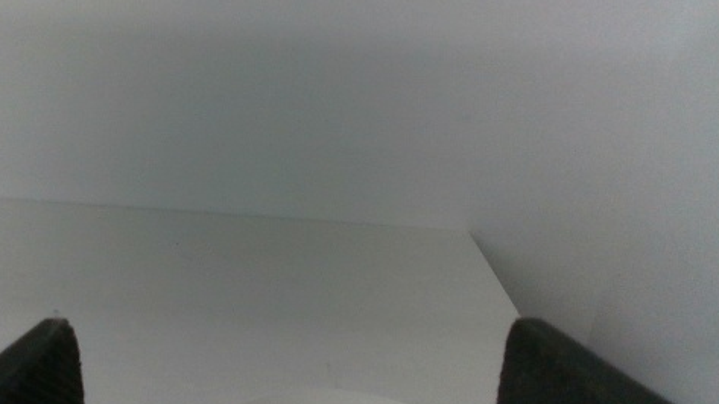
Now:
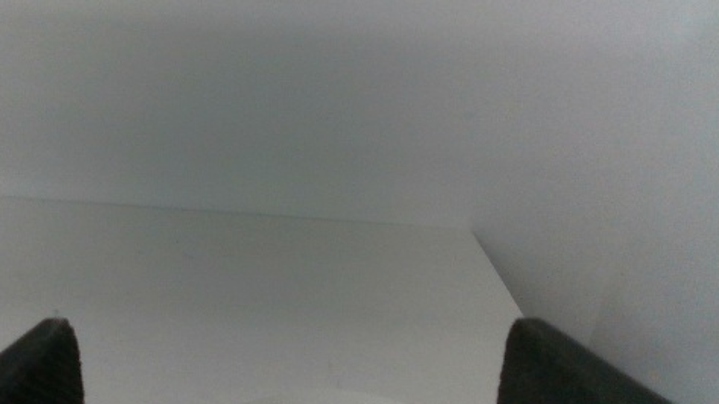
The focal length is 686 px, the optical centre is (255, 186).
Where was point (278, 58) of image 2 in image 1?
[277, 60]
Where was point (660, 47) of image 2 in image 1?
[657, 49]
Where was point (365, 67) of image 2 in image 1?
[363, 69]
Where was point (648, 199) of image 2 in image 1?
[645, 200]
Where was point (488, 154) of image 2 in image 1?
[486, 155]
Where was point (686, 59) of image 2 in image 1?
[683, 61]
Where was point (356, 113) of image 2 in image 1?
[354, 114]
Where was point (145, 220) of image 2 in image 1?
[144, 222]
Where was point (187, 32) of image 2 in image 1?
[186, 34]
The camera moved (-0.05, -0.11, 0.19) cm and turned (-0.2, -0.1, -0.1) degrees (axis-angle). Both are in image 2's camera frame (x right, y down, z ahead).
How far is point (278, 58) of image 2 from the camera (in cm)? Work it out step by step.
Match in image 1: (277, 60)
Lens distortion: small
Without the rotation = (277, 60) rotated by (0.2, 0.1, 0.1) degrees = (278, 58)
Disparity in x = 278 − 278 = 0 px, too small to triangulate
Depth by eye ≈ 61.8 cm
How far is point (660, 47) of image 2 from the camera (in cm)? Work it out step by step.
Match in image 1: (657, 49)
Lens distortion: small
Without the rotation = (657, 49) rotated by (0.2, 0.1, 0.1) degrees = (659, 47)
Disparity in x = 659 − 660 = -1 px, too small to triangulate
Depth by eye ≈ 61.1 cm
